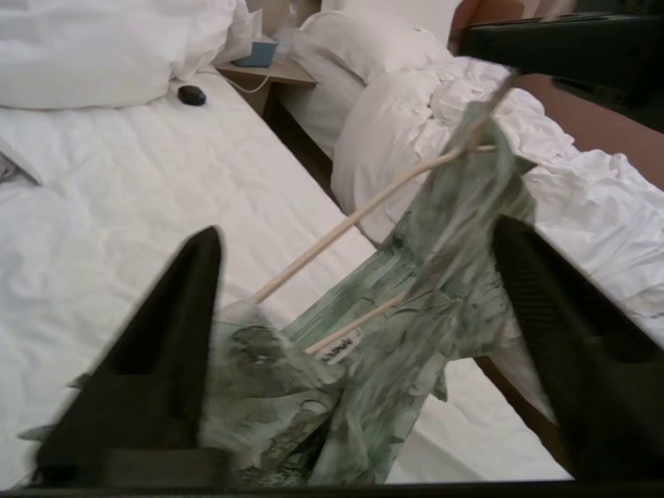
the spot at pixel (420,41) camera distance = 5.8 feet.
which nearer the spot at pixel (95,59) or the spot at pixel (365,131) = The spot at pixel (95,59).
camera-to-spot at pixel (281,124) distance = 5.8 feet.
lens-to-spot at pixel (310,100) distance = 5.5 feet.
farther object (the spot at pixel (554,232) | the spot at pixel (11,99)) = The spot at pixel (554,232).
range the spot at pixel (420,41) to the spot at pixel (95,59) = 4.4 feet.
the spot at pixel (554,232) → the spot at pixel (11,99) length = 3.5 feet.
